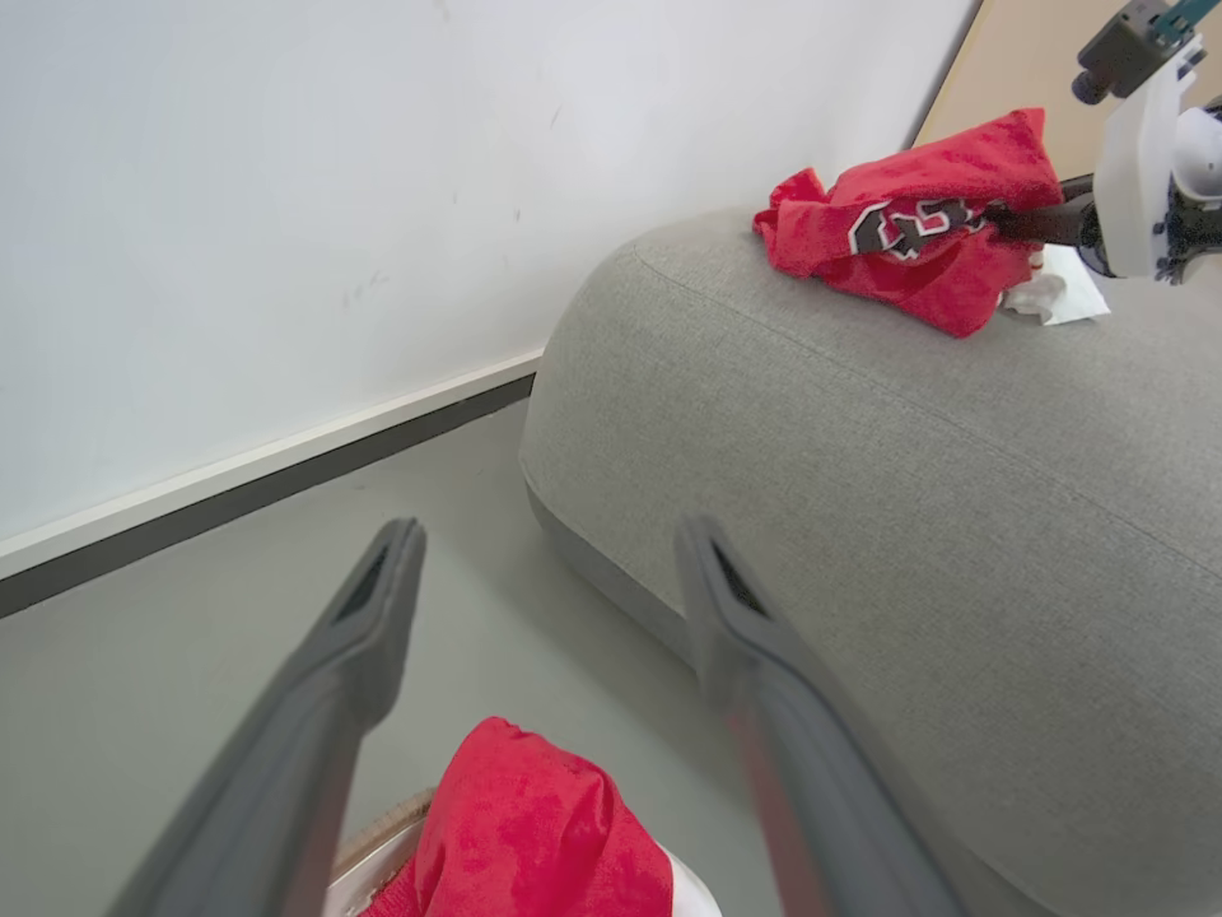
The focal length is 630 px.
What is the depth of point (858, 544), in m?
0.367
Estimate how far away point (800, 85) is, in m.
0.919
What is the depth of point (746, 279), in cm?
41.5
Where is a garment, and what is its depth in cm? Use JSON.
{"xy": [892, 237], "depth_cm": 35.2}
